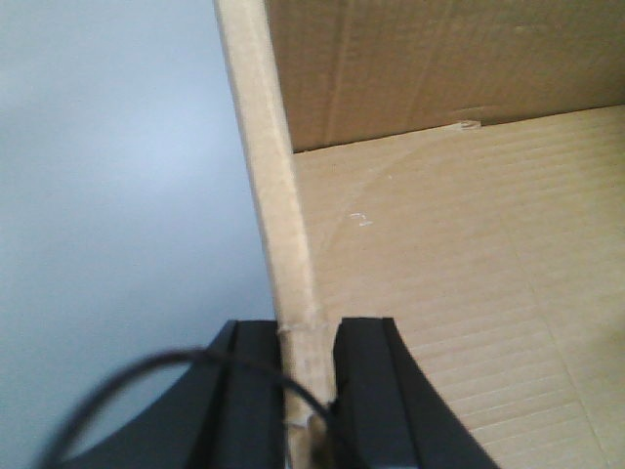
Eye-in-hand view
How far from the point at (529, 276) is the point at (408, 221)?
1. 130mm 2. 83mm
2
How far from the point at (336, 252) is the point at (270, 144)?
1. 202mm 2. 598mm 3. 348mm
1
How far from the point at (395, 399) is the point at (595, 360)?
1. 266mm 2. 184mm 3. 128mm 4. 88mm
1
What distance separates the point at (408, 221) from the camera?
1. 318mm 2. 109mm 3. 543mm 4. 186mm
1
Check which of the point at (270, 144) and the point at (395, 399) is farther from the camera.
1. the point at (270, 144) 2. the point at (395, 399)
1
